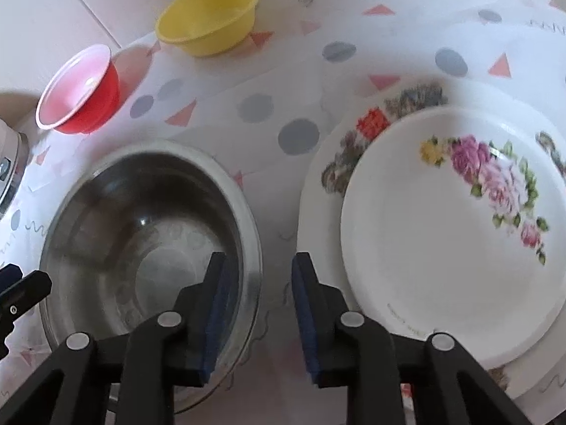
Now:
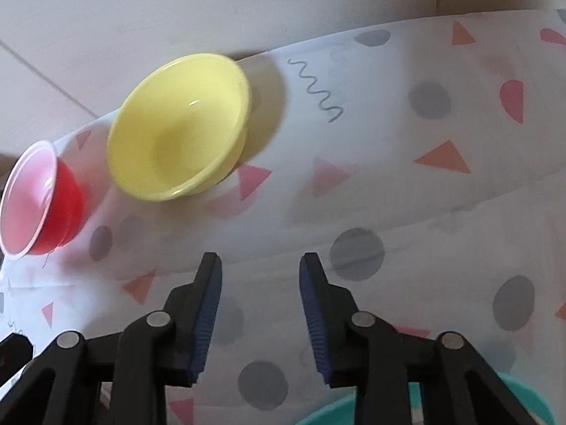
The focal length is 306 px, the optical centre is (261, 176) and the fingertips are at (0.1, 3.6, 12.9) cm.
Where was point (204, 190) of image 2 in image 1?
[229, 47]
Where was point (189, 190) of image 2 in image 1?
[224, 30]
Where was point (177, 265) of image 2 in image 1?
[215, 90]
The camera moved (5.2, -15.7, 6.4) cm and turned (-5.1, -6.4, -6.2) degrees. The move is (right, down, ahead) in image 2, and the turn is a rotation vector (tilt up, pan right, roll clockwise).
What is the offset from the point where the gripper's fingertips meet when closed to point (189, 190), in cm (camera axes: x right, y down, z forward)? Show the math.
Match in image 1: (224, 30)
Lens distortion: too large to triangulate
Depth ≈ 17.0 cm
Right of the camera = (x - centre x) * depth / focal length = (189 - 261) * 17.0 / 306 = -4.0 cm
Down from the camera = (y - centre y) * depth / focal length = (190 - 176) * 17.0 / 306 = 0.8 cm
From the fingertips = (right, down, depth) - fingertips = (-4.0, 0.8, 17.0) - (0.1, 3.6, 12.9) = (-4.1, -2.8, 4.1) cm
Between the fingers? no
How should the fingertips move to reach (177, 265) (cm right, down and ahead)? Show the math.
Match in image 1: (215, 90)
Lens distortion: small
With the camera's turn undone = (215, 90) rotated by (5.1, 6.4, 6.2) degrees = (260, 58)
Disparity in y = 58 - 265 = -207 px
Pixels from centre = 58 - 176 = -118 px
Depth = (focal length * move down - pixels from centre * move ahead) / disparity = (306 * (-15.7) - (-118) * 6.4) / (-207) = (-4804.2 - (-755.2)) / (-207) = -4049 / (-207) = 19.6 cm
Right of the camera ≈ -5.7 cm
Down from the camera ≈ 6.0 cm
From the fingertips = (right, down, depth) - fingertips = (-5.7, 6.0, 19.6) - (0.1, 3.6, 12.9) = (-5.8, 2.4, 6.7) cm
Between the fingers? no
